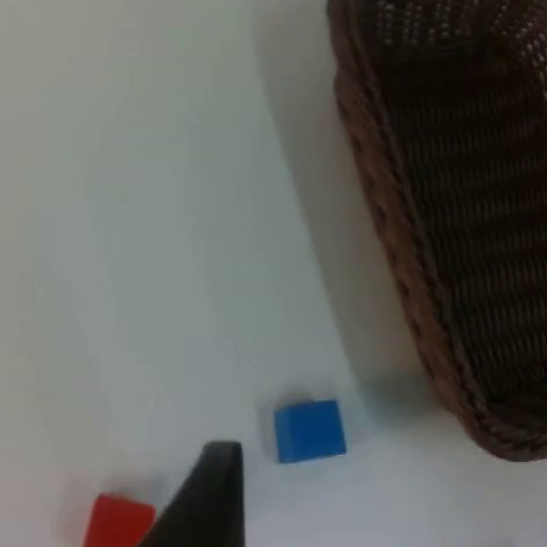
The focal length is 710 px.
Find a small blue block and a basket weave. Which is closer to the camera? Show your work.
Small blue block: at (309, 430), depth ≈ 36.7 cm
Basket weave: at (485, 110), depth ≈ 48.0 cm
Comparison: 36.7 < 48.0
Closer: small blue block
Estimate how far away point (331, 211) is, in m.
0.443
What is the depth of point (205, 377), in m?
0.392
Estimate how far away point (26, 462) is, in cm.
35.8
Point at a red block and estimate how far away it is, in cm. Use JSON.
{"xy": [120, 521], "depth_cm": 33.1}
